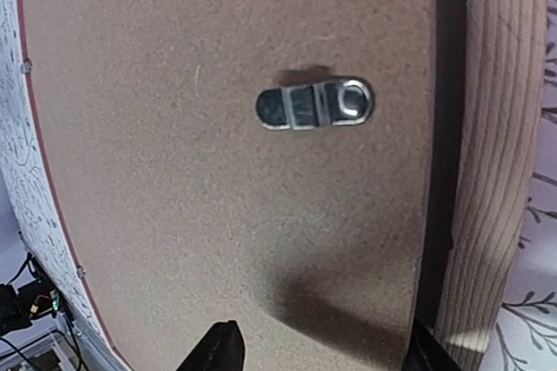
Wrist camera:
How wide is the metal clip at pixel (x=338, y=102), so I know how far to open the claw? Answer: Approximately 0.4 in
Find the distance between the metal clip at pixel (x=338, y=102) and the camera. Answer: Approximately 3.6 in
